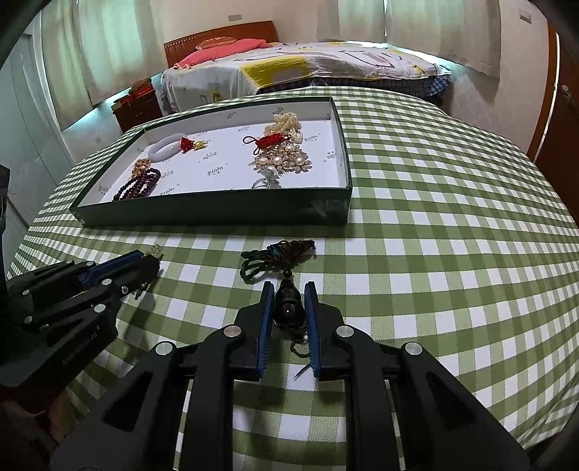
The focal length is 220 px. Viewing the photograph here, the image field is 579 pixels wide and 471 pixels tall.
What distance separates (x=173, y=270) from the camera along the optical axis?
15.3 centimetres

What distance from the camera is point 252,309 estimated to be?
0.312 feet

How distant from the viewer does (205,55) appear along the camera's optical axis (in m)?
1.470

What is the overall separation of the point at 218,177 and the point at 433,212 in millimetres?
212

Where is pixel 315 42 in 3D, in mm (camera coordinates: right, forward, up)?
(267, 1635, 1930)

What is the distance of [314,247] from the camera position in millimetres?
154

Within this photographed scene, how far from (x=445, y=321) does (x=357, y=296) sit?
6.2cm

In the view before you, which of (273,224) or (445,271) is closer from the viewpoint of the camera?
(445,271)

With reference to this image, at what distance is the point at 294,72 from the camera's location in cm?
55.3

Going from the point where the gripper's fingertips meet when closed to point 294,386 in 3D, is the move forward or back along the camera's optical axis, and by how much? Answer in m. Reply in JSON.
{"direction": "back", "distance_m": 0.032}

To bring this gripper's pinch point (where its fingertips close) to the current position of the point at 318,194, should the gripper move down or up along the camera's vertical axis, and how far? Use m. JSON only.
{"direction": "up", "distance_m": 0.062}

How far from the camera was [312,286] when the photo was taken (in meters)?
0.115

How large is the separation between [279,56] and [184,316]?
31.04 inches

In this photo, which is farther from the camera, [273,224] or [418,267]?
[273,224]

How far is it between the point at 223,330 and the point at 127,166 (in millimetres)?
358

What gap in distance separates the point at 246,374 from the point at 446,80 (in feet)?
5.431

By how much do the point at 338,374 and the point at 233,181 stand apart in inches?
7.59

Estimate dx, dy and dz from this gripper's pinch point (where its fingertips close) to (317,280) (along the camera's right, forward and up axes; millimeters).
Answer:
(16, 9, 7)

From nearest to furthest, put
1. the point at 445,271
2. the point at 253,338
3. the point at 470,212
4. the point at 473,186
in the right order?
the point at 253,338
the point at 445,271
the point at 470,212
the point at 473,186

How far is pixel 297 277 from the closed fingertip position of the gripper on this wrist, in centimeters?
1.5

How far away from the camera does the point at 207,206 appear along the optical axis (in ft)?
0.523

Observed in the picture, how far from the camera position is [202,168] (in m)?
0.239

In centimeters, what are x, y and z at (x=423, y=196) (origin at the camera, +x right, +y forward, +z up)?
(12.3, 17.7, 3.4)

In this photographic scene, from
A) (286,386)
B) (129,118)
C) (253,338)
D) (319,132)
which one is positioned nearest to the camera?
(253,338)

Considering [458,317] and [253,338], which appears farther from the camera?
[458,317]

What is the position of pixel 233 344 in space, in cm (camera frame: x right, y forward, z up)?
(-2.0, 7.2, -4.0)

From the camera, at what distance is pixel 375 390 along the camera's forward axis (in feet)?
0.159
